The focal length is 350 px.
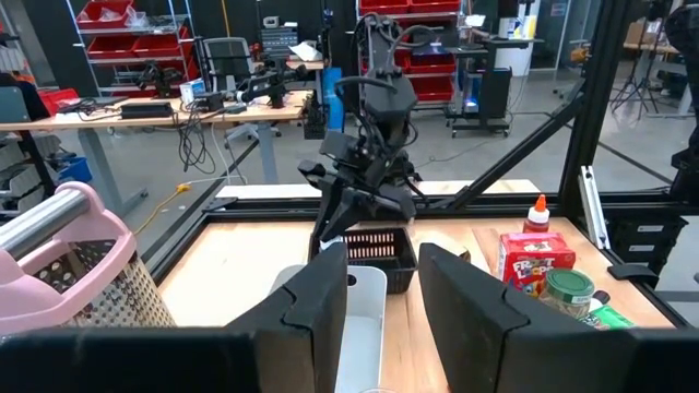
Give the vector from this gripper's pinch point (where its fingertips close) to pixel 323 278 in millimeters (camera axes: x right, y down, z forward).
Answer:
(-17, -1, -30)

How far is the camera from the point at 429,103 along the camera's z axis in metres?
4.423

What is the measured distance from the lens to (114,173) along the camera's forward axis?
130.66 inches

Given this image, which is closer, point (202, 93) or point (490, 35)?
point (202, 93)

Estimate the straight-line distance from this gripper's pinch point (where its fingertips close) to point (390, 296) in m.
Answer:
0.427

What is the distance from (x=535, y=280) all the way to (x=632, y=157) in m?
3.679

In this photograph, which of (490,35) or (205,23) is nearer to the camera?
(490,35)

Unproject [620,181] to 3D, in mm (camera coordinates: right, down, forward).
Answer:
(2111, -142, 2754)

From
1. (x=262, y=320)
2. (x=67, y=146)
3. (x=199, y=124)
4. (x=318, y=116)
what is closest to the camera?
(x=262, y=320)

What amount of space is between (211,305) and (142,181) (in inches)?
121.61

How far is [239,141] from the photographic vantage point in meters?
3.908

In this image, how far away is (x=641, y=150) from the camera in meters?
3.325

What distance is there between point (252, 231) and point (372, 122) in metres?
0.364

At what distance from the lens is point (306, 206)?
764 millimetres

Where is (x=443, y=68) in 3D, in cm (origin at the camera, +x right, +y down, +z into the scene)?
(107.4, -154.4, 413.6)

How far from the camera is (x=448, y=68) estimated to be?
13.564 ft

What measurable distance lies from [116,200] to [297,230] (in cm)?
251.6

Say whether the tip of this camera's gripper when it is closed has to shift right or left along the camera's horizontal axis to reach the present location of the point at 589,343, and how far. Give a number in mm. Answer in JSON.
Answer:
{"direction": "right", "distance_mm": 17}

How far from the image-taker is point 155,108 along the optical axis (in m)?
1.983

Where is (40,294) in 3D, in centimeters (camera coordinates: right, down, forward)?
(-21.7, 6.6, 24.4)

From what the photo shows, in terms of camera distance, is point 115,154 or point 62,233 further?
point 115,154

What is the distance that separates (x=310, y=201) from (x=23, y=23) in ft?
18.383

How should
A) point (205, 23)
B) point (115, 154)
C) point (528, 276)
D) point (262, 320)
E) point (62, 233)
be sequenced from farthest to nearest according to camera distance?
point (205, 23) → point (115, 154) → point (528, 276) → point (62, 233) → point (262, 320)

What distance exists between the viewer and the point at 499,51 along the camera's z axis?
3.913 meters

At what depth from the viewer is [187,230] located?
676 millimetres

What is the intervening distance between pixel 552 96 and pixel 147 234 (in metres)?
4.619

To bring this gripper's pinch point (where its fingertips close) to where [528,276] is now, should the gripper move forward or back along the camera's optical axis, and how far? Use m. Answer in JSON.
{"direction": "forward", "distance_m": 0.267}
